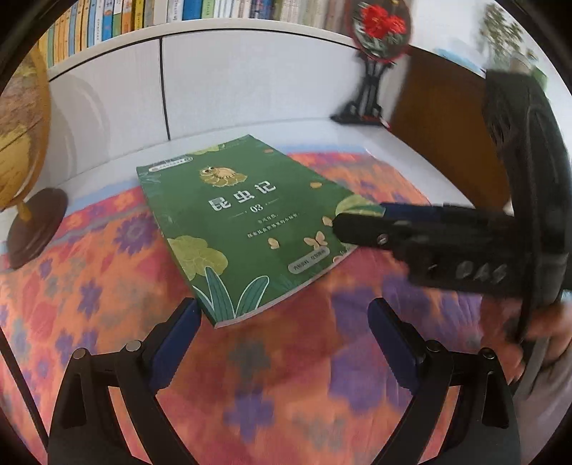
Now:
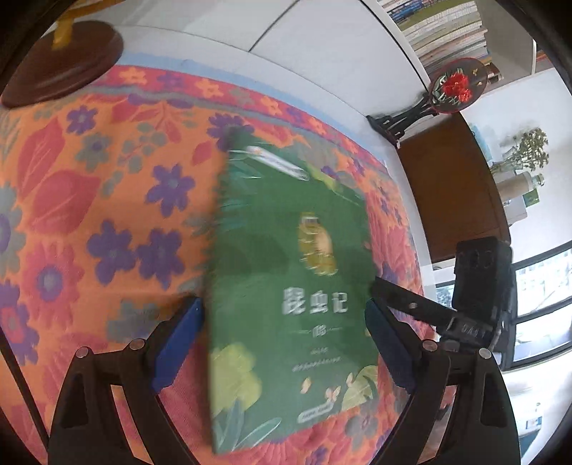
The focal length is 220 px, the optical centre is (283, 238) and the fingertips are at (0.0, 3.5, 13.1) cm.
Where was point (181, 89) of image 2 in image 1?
[102, 214]
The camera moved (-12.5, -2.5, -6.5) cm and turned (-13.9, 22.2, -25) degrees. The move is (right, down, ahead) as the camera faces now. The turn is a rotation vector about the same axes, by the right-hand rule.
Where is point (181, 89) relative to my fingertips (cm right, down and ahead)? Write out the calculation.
In image 1: (102, 214)
Lens distortion: too large to triangulate
Depth by eye ≈ 14.0 cm
Right of the camera ≈ -8.7 cm
Down from the camera ≈ -12.7 cm
From the fingertips = (right, down, depth) - fingertips = (-8.7, -12.7, 14.0) - (0.0, 3.5, 13.1) = (-8.7, -16.2, 0.9) cm
Between the fingers? no
